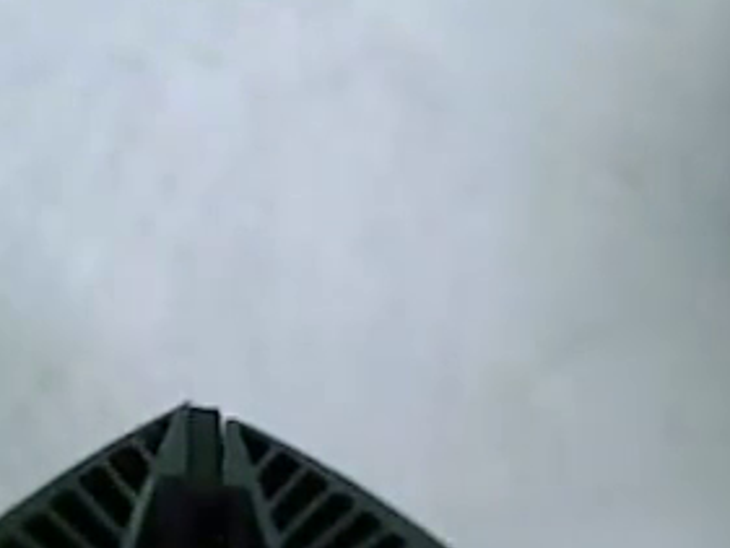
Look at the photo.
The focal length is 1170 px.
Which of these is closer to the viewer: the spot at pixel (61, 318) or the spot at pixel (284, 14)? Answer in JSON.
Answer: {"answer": "spot at pixel (61, 318)"}
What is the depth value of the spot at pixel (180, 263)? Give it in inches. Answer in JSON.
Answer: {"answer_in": 7.2}
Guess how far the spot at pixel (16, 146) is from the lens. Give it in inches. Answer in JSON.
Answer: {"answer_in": 7.3}
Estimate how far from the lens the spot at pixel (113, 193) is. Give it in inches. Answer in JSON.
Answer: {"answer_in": 7.3}
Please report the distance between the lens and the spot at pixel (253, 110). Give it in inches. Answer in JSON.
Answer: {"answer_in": 7.8}
